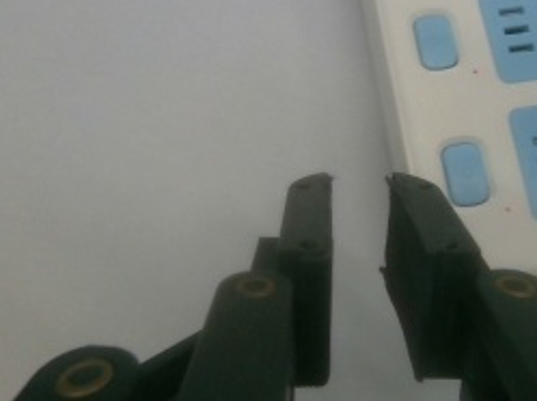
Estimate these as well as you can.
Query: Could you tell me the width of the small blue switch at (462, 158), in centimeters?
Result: 1.1 cm
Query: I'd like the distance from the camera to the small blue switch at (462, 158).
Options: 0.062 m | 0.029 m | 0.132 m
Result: 0.132 m
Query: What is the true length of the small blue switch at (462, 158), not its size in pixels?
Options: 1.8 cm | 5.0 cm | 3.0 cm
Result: 1.8 cm
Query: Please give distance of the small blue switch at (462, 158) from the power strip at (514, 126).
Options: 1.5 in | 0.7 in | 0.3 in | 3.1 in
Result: 0.7 in
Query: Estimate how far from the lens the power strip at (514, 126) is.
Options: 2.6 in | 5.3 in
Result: 5.3 in
